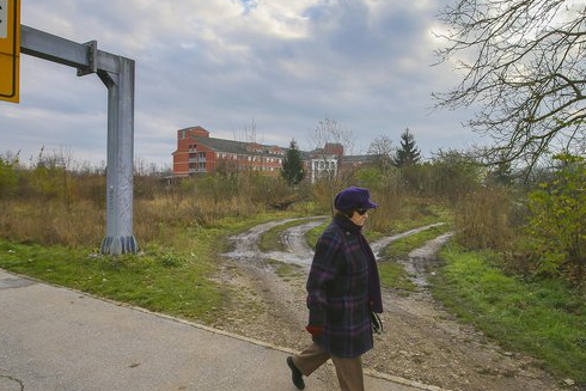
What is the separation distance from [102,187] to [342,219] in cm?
2120

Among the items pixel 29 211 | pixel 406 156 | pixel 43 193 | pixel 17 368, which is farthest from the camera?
pixel 406 156

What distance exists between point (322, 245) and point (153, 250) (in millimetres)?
7542

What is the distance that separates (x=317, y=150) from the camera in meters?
20.6

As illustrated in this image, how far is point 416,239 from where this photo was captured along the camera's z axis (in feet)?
49.3

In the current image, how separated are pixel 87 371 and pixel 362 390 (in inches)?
99.6

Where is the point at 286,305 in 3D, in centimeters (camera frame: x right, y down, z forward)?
(-10, 173, 633)

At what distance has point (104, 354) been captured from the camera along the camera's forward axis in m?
4.13

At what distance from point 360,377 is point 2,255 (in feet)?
31.8

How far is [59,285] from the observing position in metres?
6.87

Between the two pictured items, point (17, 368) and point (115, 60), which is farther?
point (115, 60)

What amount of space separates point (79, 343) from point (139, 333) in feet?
1.98

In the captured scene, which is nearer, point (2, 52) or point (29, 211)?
point (2, 52)

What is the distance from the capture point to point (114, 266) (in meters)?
7.94

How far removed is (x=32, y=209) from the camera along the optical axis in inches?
627

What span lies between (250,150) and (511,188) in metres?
21.1

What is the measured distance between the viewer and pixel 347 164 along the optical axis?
2084 centimetres

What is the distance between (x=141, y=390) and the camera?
11.2 ft

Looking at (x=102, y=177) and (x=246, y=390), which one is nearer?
(x=246, y=390)

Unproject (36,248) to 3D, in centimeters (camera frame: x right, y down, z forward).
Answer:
(-650, 133, 1044)

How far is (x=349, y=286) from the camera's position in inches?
116

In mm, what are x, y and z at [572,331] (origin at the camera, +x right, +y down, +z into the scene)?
(3532, 1722, 4972)

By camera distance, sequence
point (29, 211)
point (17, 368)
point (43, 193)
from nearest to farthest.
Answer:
point (17, 368)
point (29, 211)
point (43, 193)
